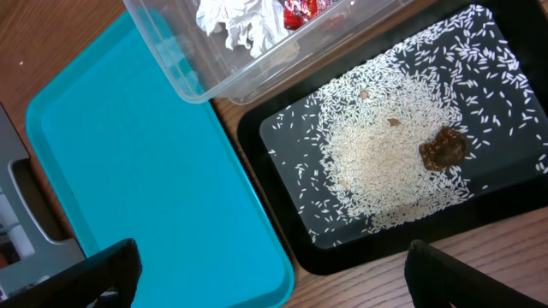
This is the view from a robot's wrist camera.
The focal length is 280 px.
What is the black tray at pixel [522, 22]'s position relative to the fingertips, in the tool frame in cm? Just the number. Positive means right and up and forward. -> (21.5, 7.5, 19.3)
